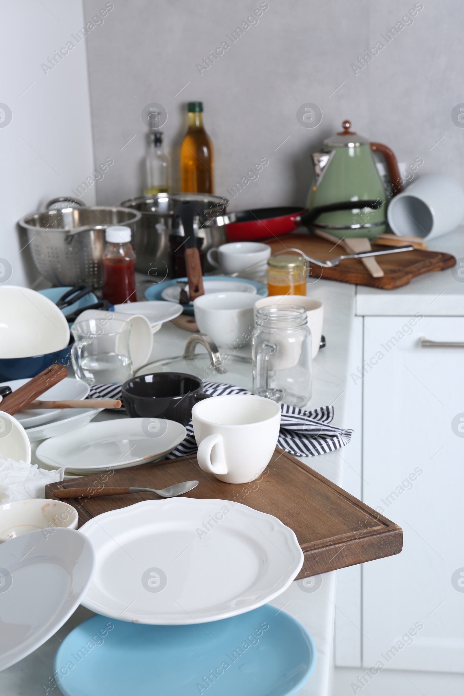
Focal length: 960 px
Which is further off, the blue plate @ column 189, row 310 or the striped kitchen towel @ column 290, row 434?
The blue plate.
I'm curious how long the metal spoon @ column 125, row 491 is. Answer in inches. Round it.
7 inches.
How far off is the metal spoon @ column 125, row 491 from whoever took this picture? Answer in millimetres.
1202 millimetres.
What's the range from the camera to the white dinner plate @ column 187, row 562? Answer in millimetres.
1096 millimetres.
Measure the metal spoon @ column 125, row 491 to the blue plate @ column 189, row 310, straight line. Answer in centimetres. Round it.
71 centimetres.
